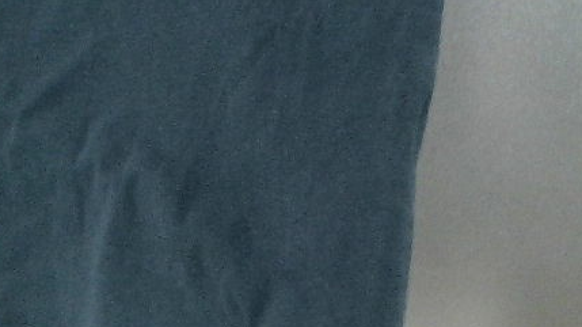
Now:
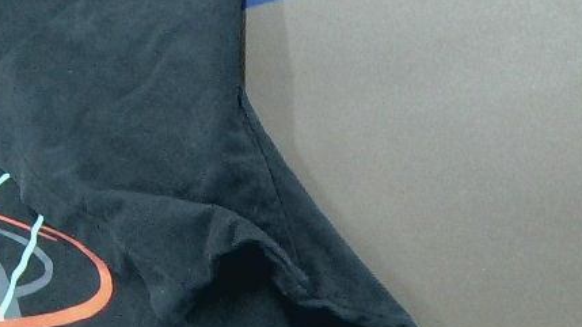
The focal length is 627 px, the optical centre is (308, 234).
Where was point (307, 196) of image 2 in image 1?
out of view
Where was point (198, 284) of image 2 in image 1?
out of view
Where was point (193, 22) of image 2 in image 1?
out of view
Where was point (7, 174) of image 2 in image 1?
out of view
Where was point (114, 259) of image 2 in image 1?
out of view
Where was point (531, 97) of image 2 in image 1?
out of view
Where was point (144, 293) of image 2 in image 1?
out of view
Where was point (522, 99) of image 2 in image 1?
out of view
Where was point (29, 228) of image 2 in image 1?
out of view
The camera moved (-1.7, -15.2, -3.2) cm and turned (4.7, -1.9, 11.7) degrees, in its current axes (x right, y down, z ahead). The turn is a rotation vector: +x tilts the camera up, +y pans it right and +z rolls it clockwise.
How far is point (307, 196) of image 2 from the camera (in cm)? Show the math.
Same point in image 1: out of view, so can't triangulate
Estimated depth ≈ 30.7 cm
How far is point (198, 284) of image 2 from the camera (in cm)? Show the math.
Same point in image 1: out of view, so can't triangulate
Estimated depth ≈ 31.7 cm
